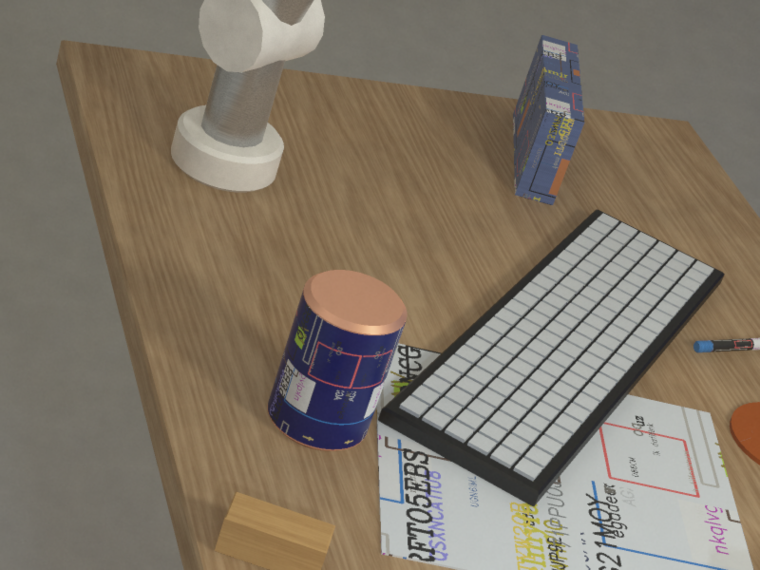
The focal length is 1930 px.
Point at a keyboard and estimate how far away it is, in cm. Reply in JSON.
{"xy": [554, 356], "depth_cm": 150.9}
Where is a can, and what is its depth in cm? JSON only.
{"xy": [336, 360], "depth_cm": 131.0}
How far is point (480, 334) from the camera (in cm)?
150.5
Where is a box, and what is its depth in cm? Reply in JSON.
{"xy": [547, 120], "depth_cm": 171.5}
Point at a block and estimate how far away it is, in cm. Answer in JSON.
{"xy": [273, 536], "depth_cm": 122.0}
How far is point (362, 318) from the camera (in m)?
1.30
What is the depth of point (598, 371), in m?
1.51
